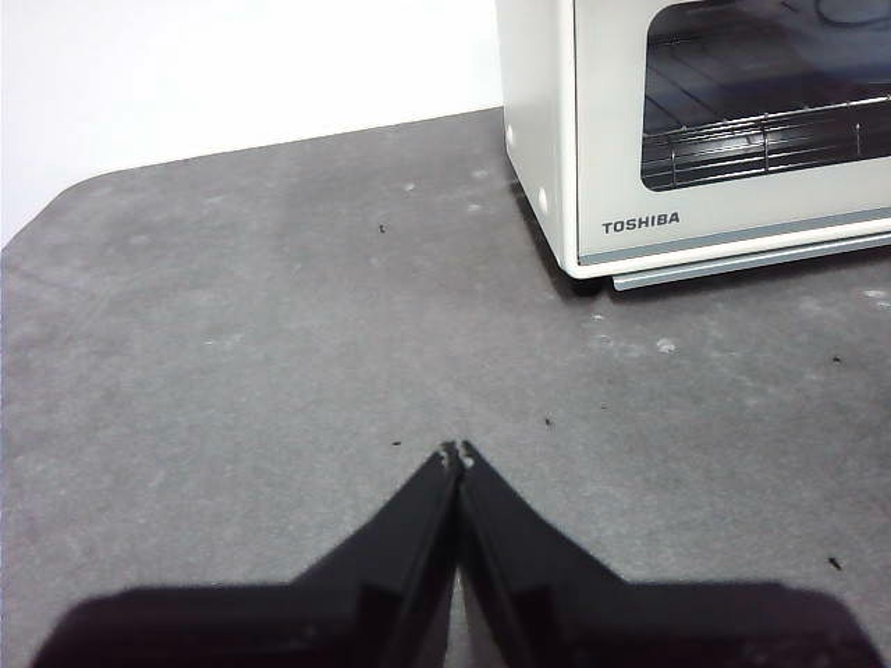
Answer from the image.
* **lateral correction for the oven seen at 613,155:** 3in to the right.
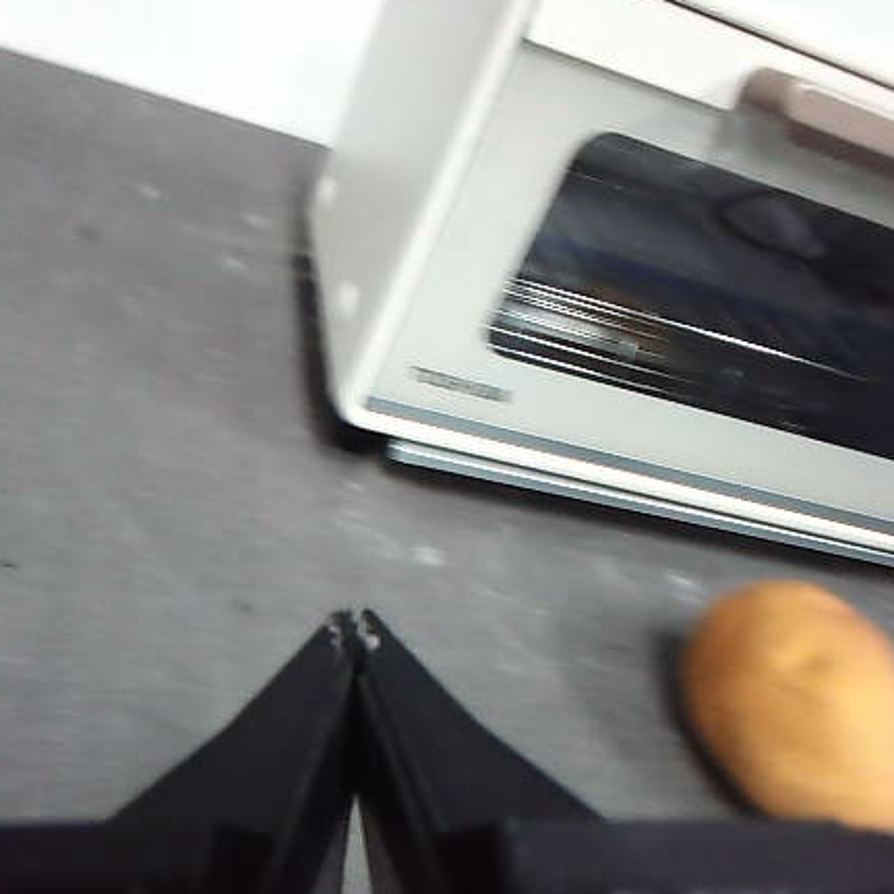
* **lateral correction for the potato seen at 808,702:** 5in to the right.
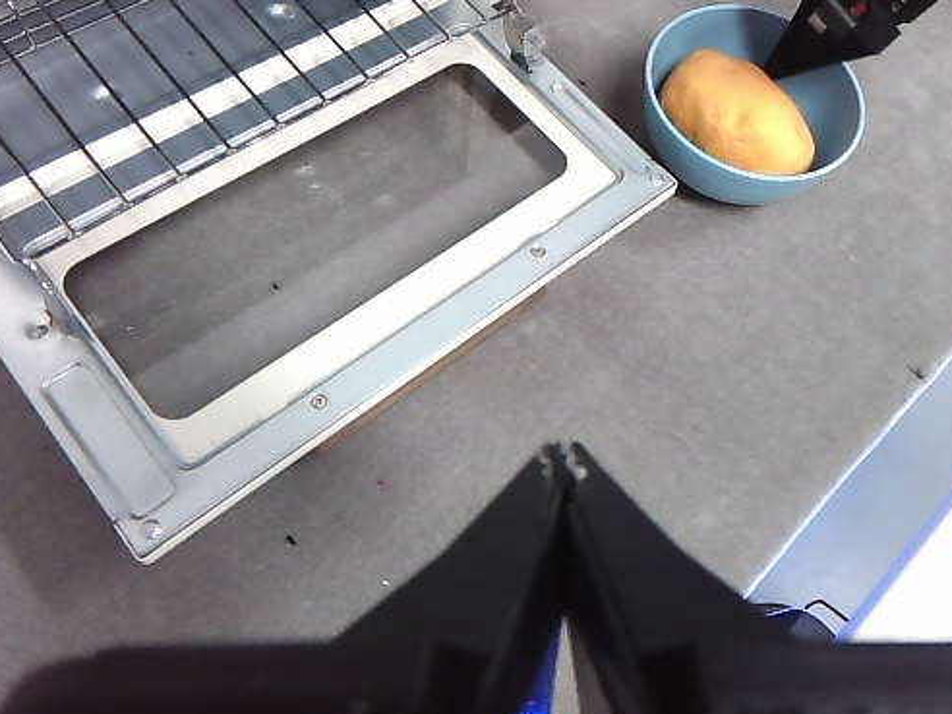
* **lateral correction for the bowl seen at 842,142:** 6in to the right.
